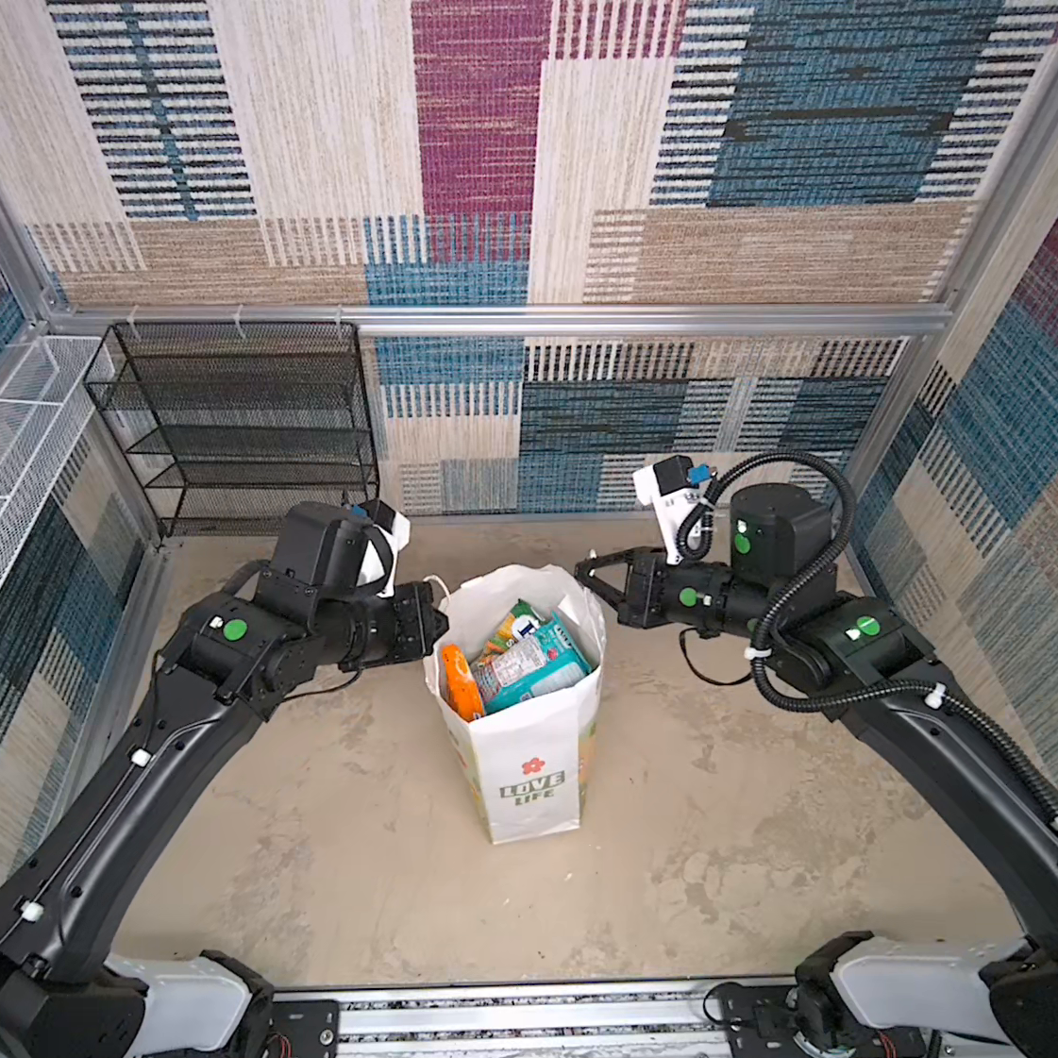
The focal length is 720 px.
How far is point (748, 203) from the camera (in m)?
0.883
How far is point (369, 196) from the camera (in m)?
0.862
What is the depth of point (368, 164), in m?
0.830
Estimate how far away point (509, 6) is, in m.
0.715
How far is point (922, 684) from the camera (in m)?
0.478
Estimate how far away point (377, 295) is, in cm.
96.8
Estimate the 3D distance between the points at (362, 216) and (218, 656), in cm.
65.0
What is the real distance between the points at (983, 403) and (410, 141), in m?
0.792
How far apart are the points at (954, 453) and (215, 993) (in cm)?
110.2
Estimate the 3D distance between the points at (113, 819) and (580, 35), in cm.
83.9
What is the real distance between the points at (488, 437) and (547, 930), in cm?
72.4
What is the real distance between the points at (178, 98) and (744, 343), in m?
0.786
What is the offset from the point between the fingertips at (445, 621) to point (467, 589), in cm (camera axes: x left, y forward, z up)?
-2.2, 10.2, 3.2
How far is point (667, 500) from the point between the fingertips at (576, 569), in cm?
11.5
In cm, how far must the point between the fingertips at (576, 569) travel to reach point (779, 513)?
21.9
